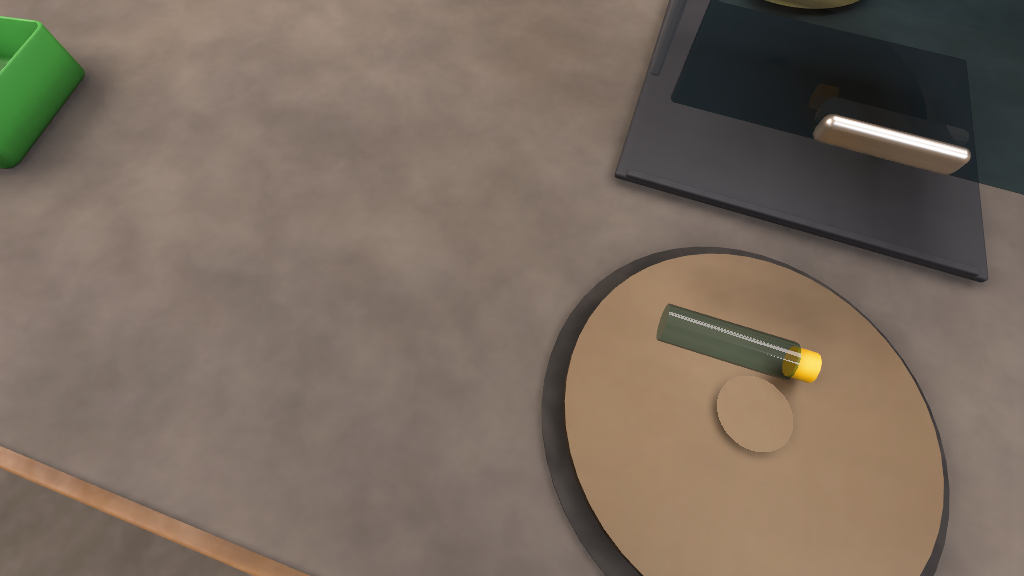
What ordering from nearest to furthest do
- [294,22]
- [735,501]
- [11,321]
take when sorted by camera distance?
[735,501], [11,321], [294,22]

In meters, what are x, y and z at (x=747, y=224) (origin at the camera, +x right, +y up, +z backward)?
(0.210, 0.057, -0.428)

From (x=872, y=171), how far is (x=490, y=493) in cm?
44.1

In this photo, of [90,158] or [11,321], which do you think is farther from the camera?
[90,158]

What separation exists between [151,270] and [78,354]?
7.8 cm

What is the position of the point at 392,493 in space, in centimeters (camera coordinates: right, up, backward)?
(-8.1, -14.0, -32.6)

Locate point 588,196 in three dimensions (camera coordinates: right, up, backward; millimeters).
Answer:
(70, 83, -436)

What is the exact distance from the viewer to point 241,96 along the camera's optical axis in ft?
1.565

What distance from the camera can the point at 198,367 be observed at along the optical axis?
1.179 ft

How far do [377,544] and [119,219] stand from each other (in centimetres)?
35.1

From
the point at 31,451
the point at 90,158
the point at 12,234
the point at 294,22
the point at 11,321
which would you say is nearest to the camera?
the point at 31,451

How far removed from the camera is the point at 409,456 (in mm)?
336

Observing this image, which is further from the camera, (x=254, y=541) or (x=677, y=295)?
(x=677, y=295)

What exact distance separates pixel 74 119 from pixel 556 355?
508 millimetres

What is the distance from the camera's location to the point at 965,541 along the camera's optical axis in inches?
12.70

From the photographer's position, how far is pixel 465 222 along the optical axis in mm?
421

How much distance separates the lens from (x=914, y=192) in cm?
43.3

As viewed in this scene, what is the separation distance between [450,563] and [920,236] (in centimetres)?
46.1

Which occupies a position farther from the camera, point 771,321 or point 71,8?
point 71,8

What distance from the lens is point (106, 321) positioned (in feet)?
1.223

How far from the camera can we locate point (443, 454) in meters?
0.337

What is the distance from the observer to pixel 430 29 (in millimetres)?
527

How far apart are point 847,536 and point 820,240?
239 millimetres
